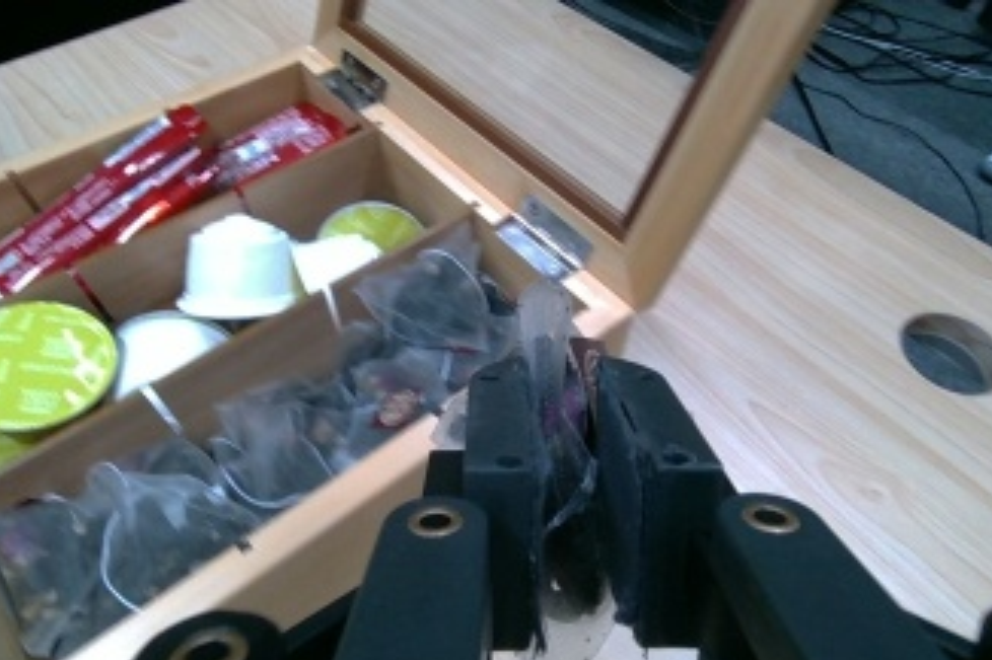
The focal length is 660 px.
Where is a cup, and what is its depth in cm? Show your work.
Pixel: (238, 284)
Edges: (187, 266), (290, 266)
Size in the image = 290 - 187 = 103 px
Real size: about 3.9 cm
Distance from the camera = focal length * real size / size in the image = 660 * 3.9 / 103 = 25.0 cm
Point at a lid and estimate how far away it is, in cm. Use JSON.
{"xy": [22, 363], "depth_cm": 22.5}
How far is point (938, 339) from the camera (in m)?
0.343
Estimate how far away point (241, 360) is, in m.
0.234
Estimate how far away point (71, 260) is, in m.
0.266
